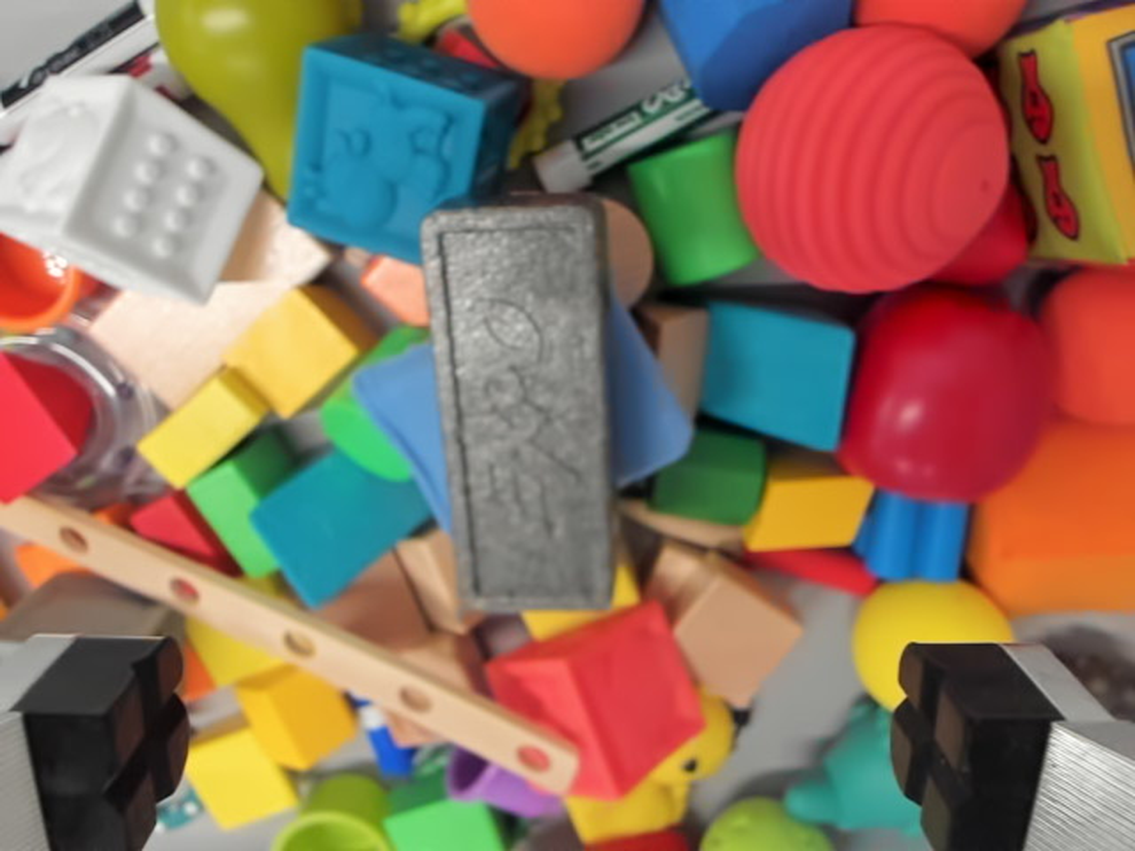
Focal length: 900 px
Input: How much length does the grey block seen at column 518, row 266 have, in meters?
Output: about 0.127 meters
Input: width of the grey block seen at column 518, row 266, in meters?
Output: about 0.050 meters
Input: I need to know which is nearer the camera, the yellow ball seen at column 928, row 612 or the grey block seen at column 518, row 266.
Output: the grey block
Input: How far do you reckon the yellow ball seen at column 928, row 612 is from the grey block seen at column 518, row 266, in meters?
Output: about 0.223 meters
